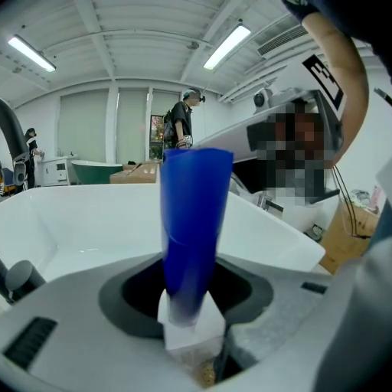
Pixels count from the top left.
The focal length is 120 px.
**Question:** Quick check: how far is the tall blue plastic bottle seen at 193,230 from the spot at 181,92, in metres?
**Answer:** About 3.751 metres

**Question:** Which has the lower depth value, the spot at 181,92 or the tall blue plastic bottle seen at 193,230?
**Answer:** The tall blue plastic bottle seen at 193,230

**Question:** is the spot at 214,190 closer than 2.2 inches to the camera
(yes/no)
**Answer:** No

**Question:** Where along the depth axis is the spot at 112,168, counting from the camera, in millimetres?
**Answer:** About 1950 millimetres

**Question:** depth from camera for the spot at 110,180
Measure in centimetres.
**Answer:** About 145.7 centimetres

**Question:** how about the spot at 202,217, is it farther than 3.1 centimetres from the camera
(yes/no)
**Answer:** Yes

